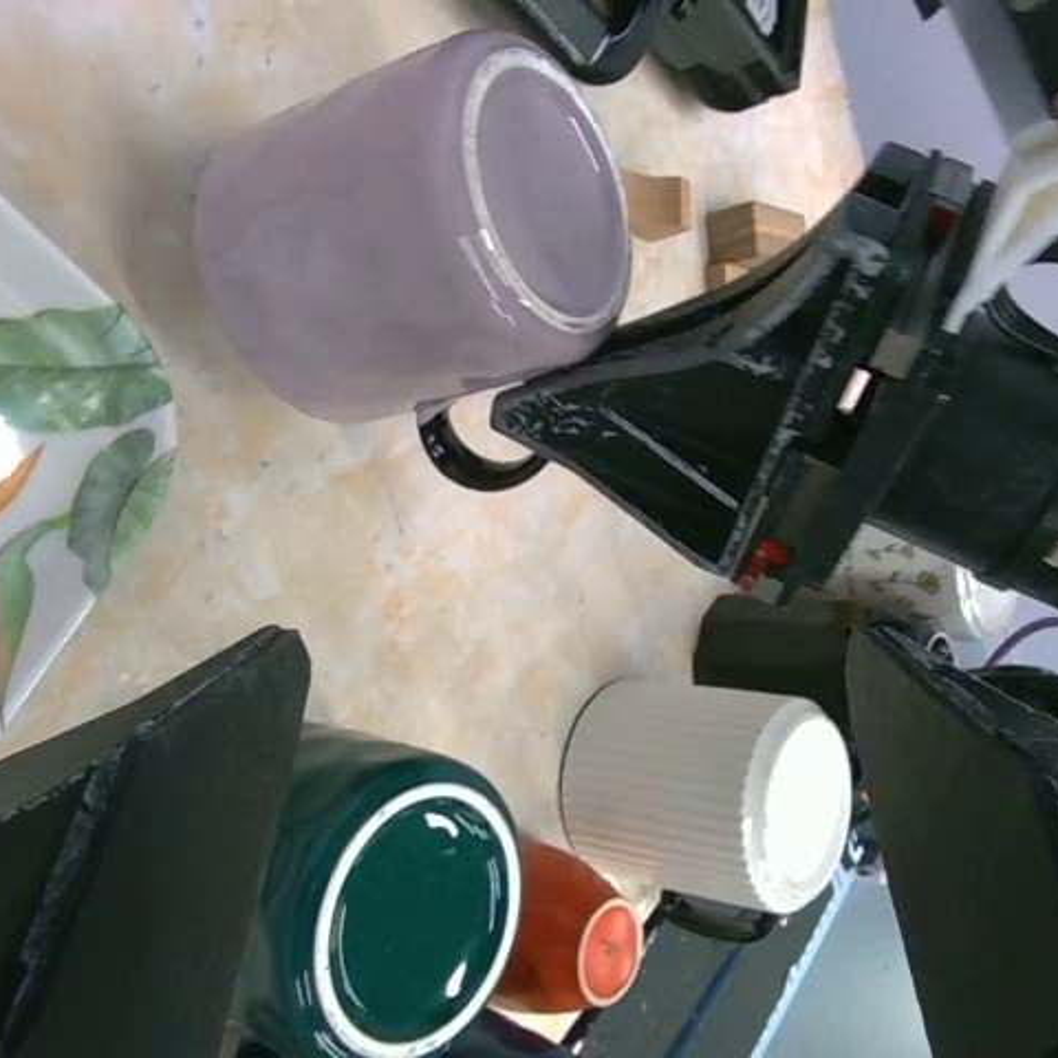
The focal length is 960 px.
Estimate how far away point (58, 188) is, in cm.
26.4
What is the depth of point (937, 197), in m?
0.205
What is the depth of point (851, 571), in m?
0.511
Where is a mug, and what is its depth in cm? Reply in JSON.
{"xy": [393, 232], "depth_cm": 21.6}
